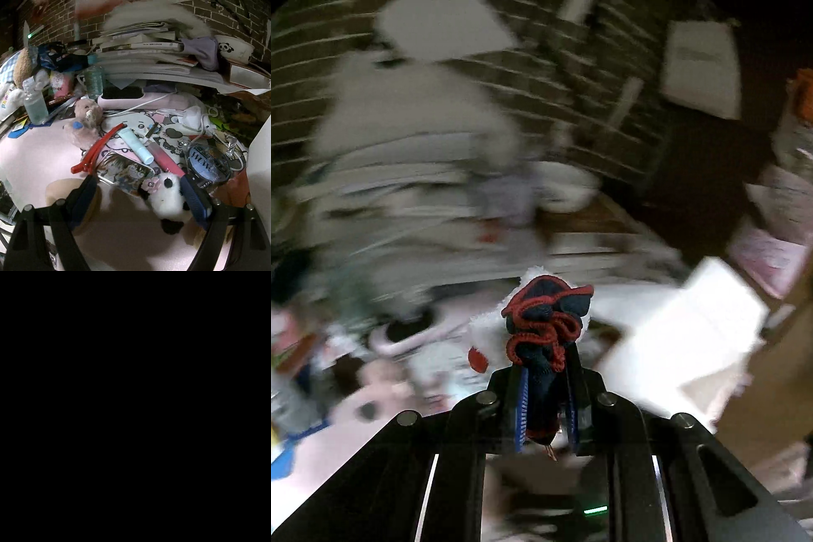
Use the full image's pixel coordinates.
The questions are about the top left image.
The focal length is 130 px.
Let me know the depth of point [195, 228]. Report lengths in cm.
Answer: 8.7 cm
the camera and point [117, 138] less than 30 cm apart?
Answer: yes
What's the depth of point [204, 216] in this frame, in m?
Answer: 0.058 m
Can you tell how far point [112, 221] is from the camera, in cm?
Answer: 9.3 cm
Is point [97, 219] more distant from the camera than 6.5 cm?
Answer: yes
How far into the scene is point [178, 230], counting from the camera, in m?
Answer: 0.088 m
